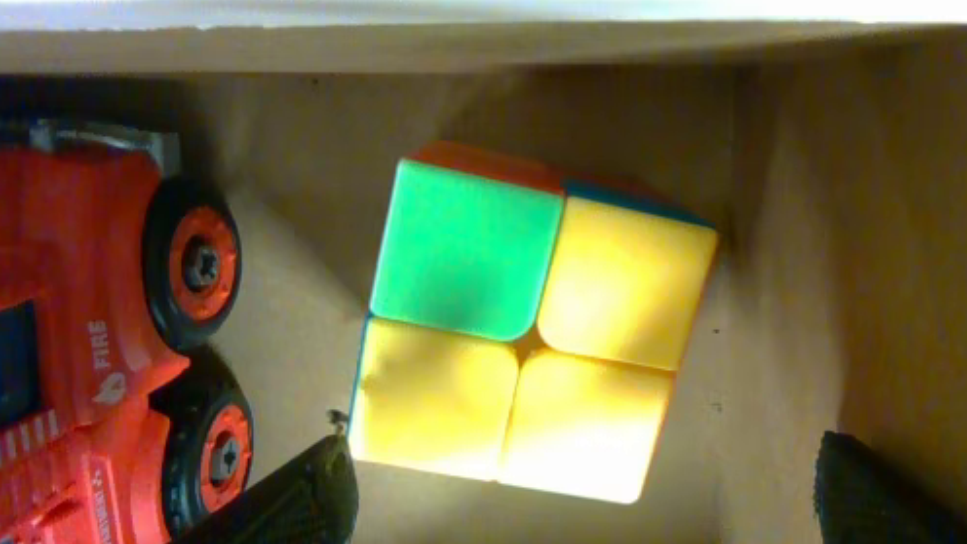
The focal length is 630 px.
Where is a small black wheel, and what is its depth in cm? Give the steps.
Position in the image: (192, 242)
Opposite edges: (192, 180), (192, 346)
Size in the image = 346 − 180 = 166 px
True size ≈ 3.3 cm
Distance = focal length × true size ÷ size in the image = 630 × 3.3 ÷ 166 = 12.5 cm
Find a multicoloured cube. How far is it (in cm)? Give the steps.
Position in the image: (542, 270)
Opposite edges: (373, 294), (681, 358)
Size in the image = √((681 − 373)² + (358 − 294)²) = 315 px
True size ≈ 4.9 cm
Distance = focal length × true size ÷ size in the image = 630 × 4.9 ÷ 315 = 9.8 cm
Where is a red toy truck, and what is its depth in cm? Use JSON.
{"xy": [100, 427], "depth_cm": 10.3}
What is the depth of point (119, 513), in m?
0.11
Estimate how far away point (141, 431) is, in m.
0.11
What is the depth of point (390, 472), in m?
0.16
